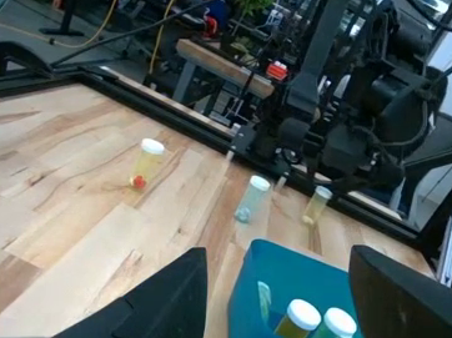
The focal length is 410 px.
Which side edge of the frame is the white cap at (302, 313) closest to: left or right?
Answer:
right
If the left and right halves of the photo were swapped, would the white cap at (302, 313) end up in the left half?
Answer:
yes
